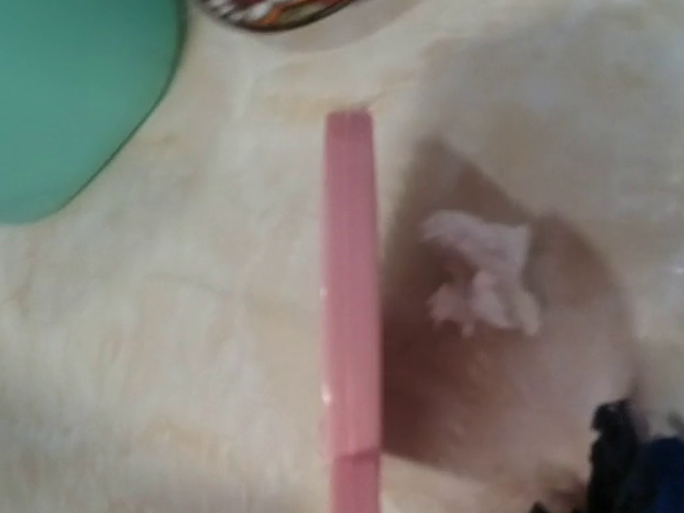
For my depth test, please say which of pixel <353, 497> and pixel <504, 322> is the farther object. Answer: pixel <504, 322>
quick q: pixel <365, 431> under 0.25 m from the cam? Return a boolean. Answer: true
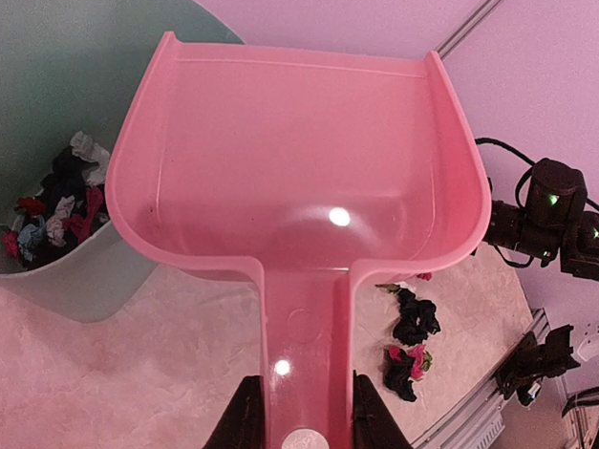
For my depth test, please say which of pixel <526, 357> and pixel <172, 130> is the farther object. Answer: pixel <526, 357>
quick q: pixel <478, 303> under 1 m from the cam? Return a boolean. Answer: true
